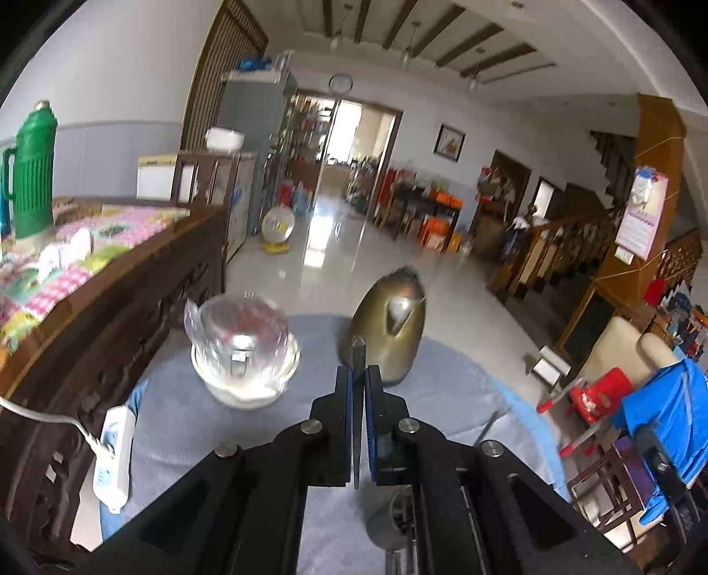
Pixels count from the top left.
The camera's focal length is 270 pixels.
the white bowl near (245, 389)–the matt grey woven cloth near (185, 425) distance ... 14 centimeters
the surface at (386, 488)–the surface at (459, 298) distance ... 253 centimeters
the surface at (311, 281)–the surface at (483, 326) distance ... 155 centimeters
